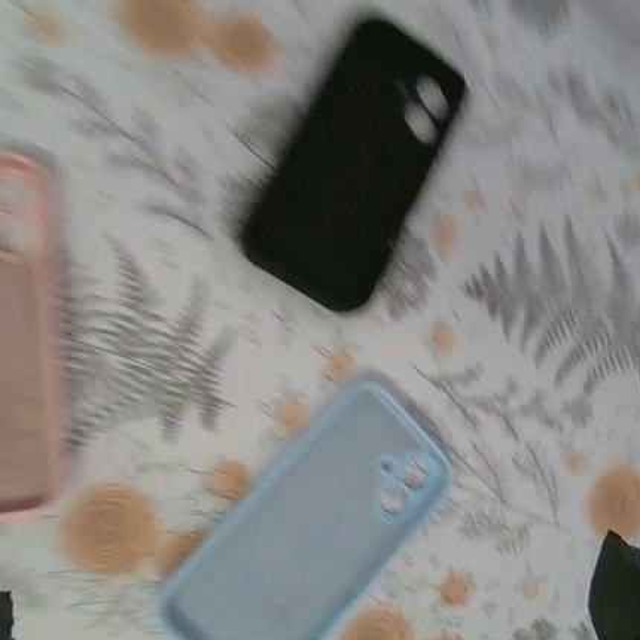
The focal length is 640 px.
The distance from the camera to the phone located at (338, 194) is 32 cm.
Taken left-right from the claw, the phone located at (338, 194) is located 1 cm to the right.
